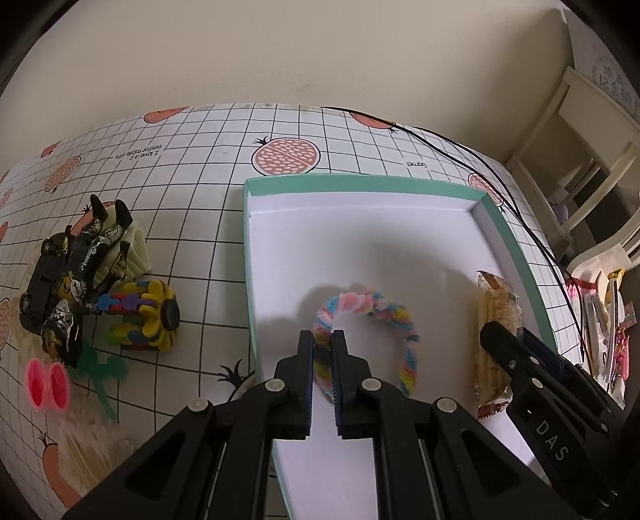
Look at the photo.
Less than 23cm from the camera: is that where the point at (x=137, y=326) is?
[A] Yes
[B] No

A

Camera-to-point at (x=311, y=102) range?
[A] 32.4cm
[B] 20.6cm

A

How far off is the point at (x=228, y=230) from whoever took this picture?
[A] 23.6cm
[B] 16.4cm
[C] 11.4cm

B

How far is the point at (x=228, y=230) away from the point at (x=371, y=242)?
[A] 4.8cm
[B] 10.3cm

B

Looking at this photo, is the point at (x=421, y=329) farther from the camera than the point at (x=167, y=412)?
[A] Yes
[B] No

A

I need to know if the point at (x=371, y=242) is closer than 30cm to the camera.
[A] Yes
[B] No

A

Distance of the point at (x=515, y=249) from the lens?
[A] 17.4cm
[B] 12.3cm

A

